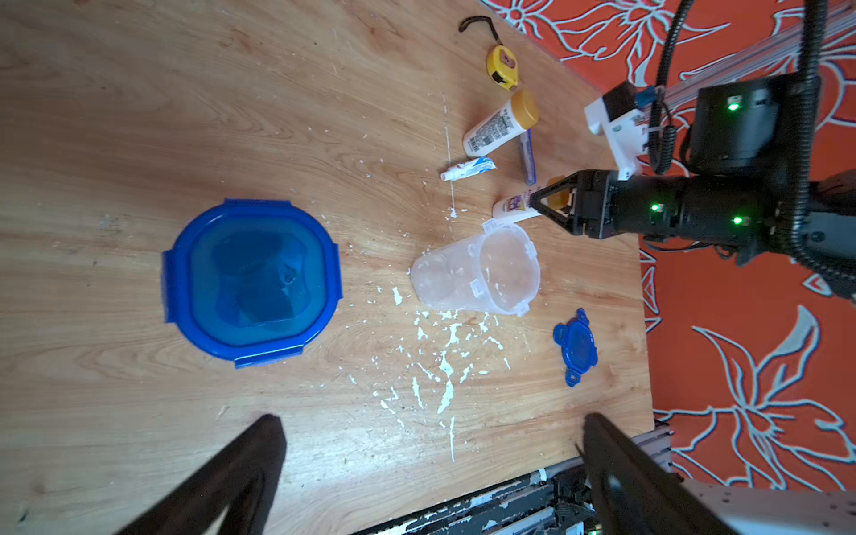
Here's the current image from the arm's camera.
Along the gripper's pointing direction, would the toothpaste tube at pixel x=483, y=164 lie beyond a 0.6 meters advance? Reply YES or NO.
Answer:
NO.
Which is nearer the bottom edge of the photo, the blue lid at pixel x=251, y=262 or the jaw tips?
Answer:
The jaw tips.
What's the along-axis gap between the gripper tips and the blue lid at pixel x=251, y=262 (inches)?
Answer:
3.4 inches.
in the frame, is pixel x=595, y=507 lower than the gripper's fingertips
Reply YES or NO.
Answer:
YES.
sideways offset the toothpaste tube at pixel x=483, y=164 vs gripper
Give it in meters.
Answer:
Right 0.075 meters.
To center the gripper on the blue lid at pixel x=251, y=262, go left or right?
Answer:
Left.
